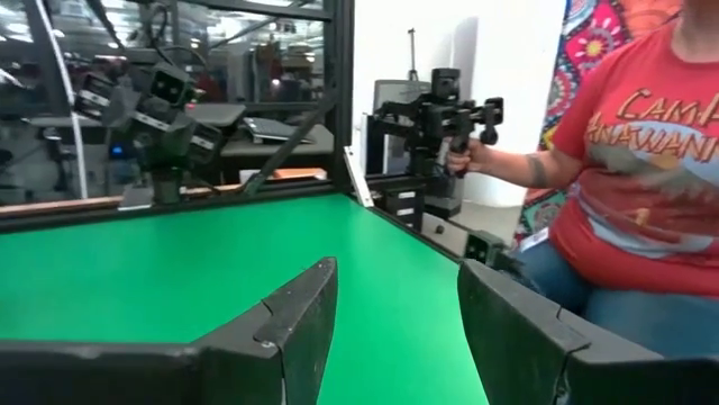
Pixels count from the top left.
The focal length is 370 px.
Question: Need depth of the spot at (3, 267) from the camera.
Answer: 0.49 metres

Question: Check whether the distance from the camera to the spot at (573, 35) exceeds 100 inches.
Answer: no

